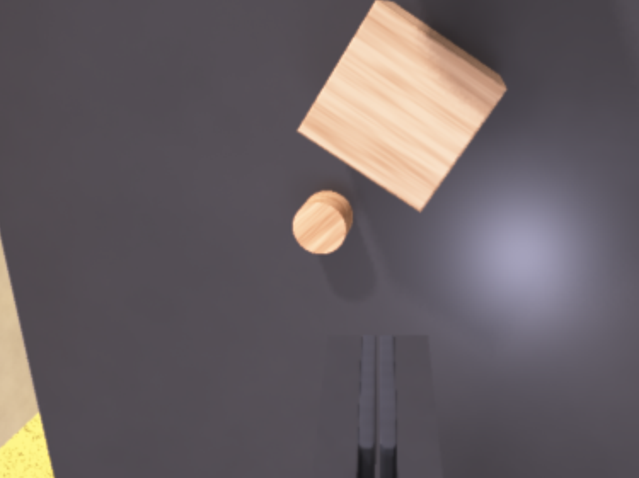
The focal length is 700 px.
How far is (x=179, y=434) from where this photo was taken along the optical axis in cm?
39.6

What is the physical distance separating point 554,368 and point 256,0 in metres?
0.226

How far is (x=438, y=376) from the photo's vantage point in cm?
35.3

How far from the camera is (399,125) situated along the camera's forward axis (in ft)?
0.855

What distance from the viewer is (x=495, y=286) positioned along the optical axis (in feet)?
1.089

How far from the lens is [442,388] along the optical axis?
13.97 inches

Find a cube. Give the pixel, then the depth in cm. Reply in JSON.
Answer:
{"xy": [402, 104], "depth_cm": 25.8}

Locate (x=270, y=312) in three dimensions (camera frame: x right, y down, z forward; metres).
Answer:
(-0.025, 0.038, 0.361)

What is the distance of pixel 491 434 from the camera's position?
0.357m

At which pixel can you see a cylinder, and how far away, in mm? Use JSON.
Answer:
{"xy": [322, 221], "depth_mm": 317}

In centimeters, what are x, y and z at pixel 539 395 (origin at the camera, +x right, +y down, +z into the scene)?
(11.2, 8.0, 34.5)

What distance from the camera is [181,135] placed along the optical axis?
13.41 inches

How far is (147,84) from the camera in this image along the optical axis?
1.103ft
